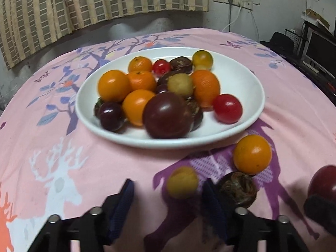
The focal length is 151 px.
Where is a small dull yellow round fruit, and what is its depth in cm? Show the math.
Position in the image: (182, 182)
Opposite edges: (167, 192), (197, 174)
Span in the image = sqrt((197 - 167)**2 + (192 - 174)**2) = 35 px
Actual span ~ 2.6 cm
Depth = focal length * actual span / span in the image = 151 * 2.6 / 35 = 11.2 cm
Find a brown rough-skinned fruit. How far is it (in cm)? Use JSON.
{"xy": [240, 189], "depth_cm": 10.3}
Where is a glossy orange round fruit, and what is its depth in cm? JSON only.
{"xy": [252, 154], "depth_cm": 10.6}
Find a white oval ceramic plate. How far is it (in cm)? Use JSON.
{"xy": [248, 81], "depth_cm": 18.5}
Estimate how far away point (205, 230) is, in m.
0.100
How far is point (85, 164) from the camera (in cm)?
13.9
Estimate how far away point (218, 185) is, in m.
0.114
